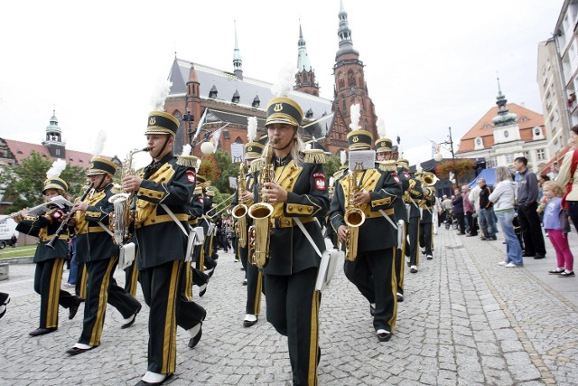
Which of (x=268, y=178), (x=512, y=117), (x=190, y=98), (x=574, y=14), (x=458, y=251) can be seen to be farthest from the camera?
(x=512, y=117)

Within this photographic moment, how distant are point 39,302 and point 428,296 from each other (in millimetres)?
7674

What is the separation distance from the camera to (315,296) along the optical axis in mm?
3061

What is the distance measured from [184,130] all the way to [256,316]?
5949 centimetres

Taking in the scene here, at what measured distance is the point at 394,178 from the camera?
4824 millimetres

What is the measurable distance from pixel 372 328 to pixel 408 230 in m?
4.73

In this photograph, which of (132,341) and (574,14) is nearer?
(132,341)

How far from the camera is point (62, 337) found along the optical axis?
5.18 metres

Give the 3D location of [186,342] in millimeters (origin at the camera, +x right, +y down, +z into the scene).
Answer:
(-1272, 1849, 4637)

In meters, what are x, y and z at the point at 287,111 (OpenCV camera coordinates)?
(-0.01, -0.71, 3.28)

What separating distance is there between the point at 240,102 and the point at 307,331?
248ft

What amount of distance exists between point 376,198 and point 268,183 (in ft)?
6.62

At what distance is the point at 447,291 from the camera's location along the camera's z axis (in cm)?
617

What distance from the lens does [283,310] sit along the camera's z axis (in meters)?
3.09

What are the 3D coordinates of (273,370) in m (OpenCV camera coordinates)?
(-0.15, 1.68, 3.54)

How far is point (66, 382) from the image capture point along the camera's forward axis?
3633mm

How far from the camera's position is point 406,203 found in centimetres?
886

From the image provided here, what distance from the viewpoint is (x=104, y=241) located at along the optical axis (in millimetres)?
4867

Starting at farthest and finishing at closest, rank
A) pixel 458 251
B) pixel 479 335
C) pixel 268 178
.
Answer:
pixel 458 251 → pixel 479 335 → pixel 268 178

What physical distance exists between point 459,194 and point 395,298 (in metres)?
14.7

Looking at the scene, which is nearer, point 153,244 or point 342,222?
point 153,244

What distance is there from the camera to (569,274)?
631 cm

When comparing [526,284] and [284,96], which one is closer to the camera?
[284,96]
